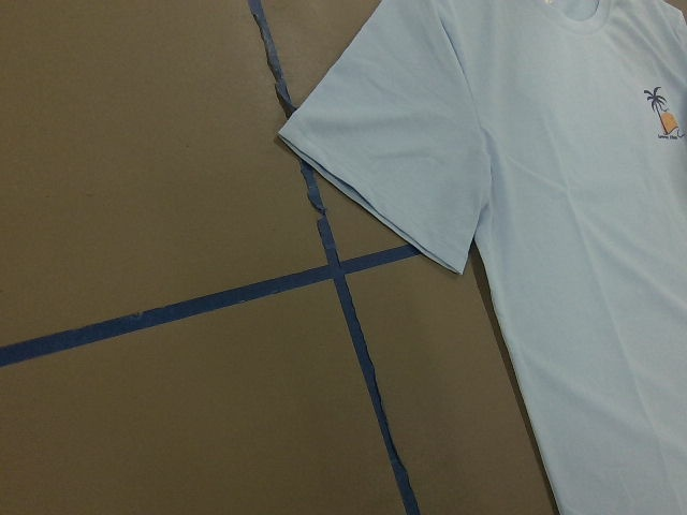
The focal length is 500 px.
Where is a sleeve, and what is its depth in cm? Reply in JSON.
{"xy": [388, 128], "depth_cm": 40.6}
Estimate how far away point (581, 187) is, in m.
0.497
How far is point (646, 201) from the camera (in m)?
0.542
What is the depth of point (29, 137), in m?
0.287
